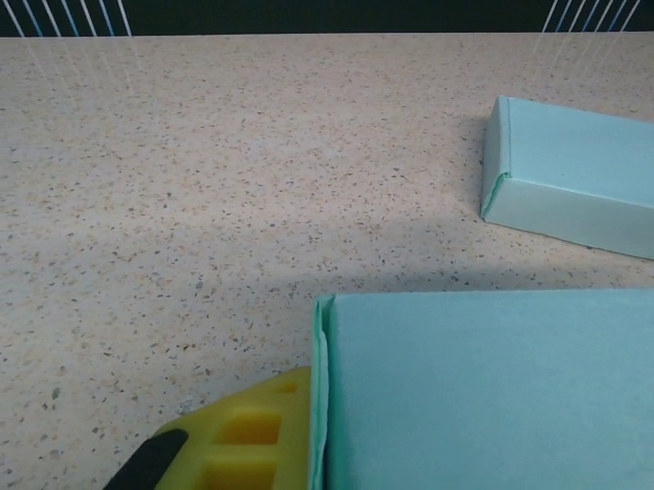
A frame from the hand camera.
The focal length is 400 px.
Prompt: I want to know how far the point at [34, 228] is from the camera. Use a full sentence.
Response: The point at [34, 228] is at a depth of 25.6 centimetres.

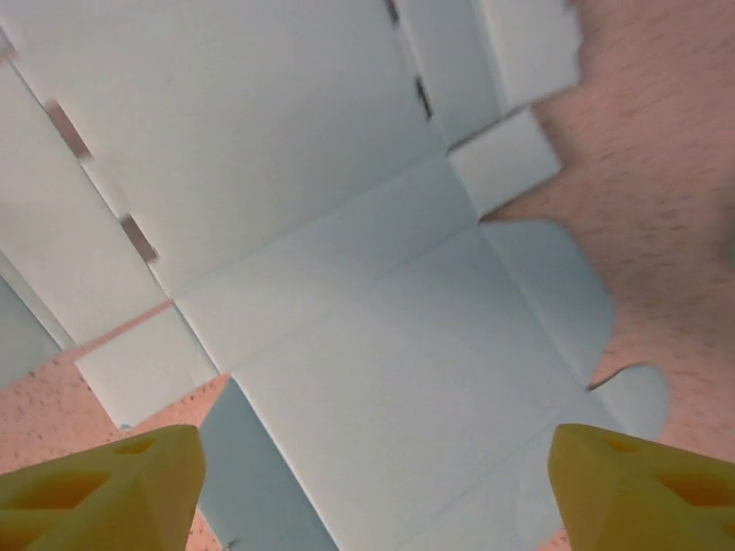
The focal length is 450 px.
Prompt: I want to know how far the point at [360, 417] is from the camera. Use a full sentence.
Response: The point at [360, 417] is at a depth of 21.6 centimetres.

